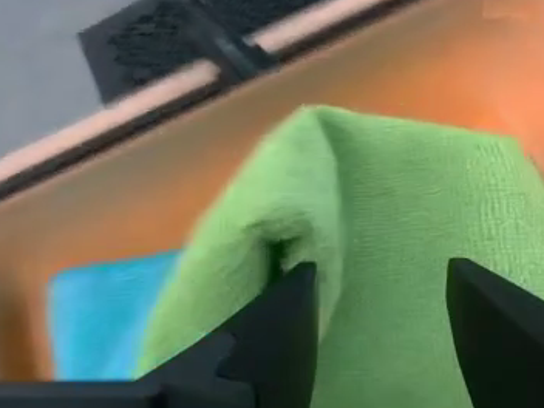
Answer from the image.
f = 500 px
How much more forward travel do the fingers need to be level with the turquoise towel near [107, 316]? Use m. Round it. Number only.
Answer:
0.07
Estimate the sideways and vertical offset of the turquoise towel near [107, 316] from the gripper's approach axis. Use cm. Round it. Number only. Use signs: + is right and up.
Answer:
-10, -5
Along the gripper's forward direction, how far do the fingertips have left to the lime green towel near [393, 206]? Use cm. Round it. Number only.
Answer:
5
